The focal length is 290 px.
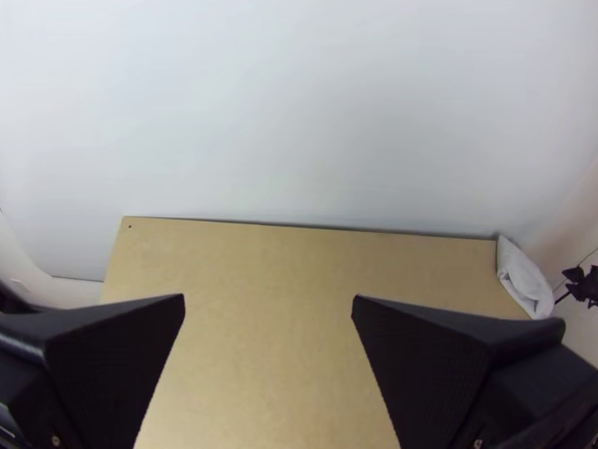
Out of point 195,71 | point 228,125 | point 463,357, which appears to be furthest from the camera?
point 228,125

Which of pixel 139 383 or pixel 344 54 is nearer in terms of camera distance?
pixel 139 383

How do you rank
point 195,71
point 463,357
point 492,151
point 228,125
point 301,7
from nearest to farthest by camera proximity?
point 463,357, point 301,7, point 195,71, point 228,125, point 492,151

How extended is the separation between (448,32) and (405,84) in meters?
0.123

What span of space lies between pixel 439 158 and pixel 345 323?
38.3 cm

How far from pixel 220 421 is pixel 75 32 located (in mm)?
612

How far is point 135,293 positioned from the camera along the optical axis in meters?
0.443

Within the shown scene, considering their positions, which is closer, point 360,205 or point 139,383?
point 139,383

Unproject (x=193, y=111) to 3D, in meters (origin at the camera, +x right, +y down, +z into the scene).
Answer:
(-0.157, -0.172, 0.391)

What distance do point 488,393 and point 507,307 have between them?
83.2 centimetres

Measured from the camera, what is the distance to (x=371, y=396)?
1.399 ft

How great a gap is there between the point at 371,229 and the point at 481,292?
1.158ft

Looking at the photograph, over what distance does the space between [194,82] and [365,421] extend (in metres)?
0.597

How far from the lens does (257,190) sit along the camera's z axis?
547mm

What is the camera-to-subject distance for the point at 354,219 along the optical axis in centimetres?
66.5

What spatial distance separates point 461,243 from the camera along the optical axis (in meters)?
0.731

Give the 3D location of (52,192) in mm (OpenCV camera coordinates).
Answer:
(-519, -72, 442)

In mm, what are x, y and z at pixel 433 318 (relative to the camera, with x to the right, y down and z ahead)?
(35, 23, 65)

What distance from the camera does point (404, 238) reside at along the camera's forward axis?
68.5 cm

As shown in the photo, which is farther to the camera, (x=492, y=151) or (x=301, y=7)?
(x=492, y=151)

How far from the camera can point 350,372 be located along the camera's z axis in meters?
0.449

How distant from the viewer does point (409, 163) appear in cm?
54.2

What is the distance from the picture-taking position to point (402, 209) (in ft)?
2.177
